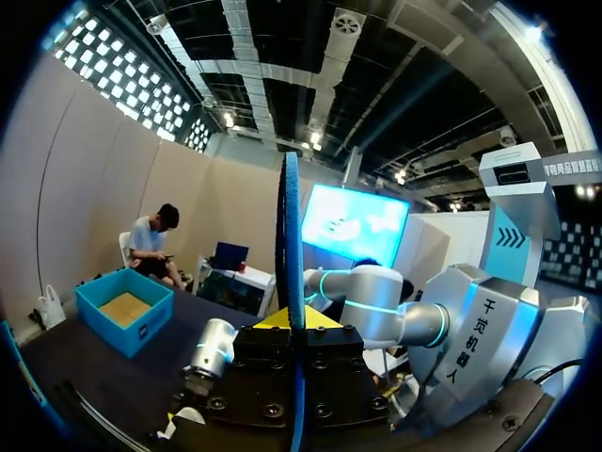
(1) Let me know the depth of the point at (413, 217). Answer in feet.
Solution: Roughly 7.3 feet
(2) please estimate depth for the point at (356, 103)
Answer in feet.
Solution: Roughly 13.8 feet
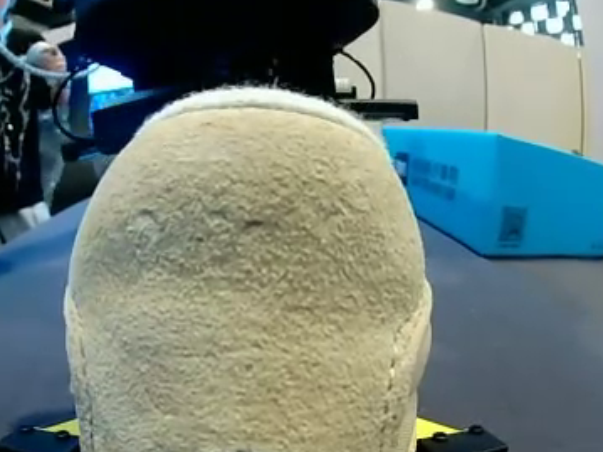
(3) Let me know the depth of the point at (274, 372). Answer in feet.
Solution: Roughly 0.2 feet
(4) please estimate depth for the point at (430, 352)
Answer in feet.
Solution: Roughly 0.6 feet
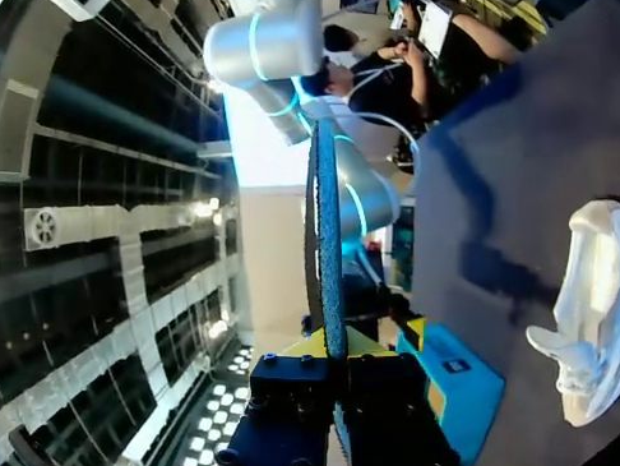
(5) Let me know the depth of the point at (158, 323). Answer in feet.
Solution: Roughly 14.8 feet
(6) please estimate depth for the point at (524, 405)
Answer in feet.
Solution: Roughly 1.0 feet
